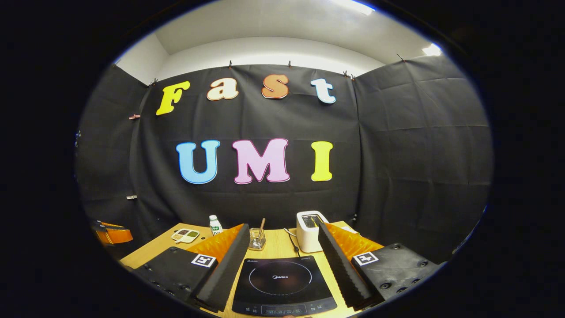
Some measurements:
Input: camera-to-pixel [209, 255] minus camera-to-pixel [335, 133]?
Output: -942 mm
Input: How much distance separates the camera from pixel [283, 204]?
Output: 948 mm
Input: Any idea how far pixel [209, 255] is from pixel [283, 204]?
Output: 915 mm
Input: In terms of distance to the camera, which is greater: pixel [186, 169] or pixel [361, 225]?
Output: pixel [361, 225]
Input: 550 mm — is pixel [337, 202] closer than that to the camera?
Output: no
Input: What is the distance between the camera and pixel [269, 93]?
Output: 933 mm
